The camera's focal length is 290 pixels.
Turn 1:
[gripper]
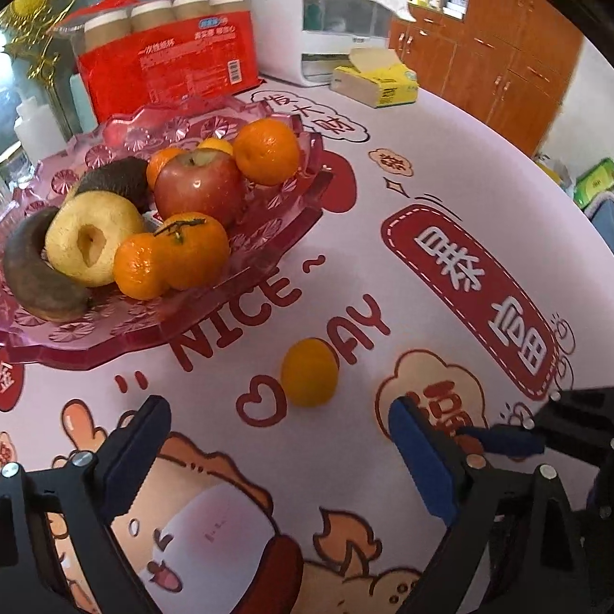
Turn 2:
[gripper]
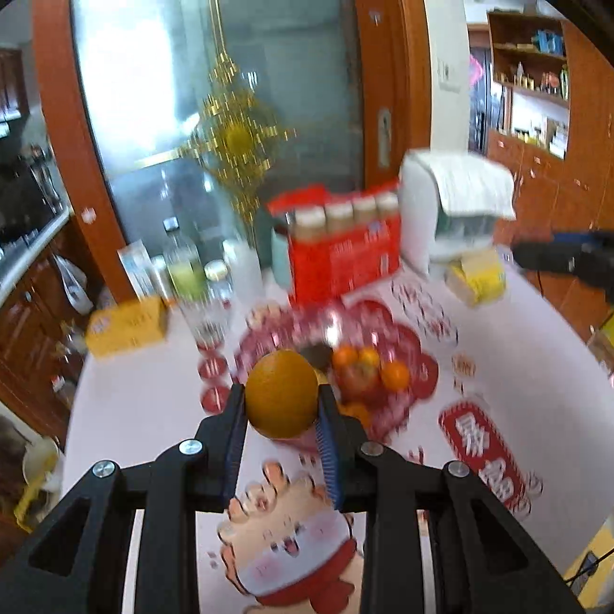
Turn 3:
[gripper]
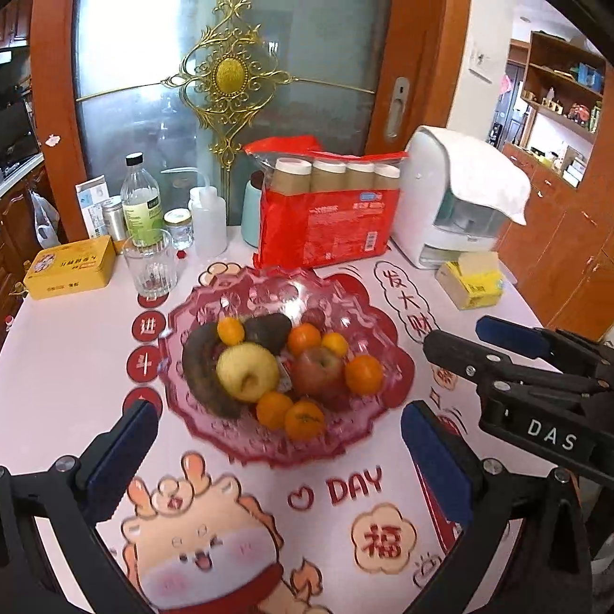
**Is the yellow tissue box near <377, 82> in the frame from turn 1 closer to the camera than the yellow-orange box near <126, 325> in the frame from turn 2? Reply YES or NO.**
YES

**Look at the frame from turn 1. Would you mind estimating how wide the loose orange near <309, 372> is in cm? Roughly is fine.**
About 3 cm

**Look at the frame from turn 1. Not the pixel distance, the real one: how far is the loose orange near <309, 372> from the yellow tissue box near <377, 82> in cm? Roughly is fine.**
About 44 cm

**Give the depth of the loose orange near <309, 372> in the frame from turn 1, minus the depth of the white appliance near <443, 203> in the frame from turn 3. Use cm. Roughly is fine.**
-29 cm

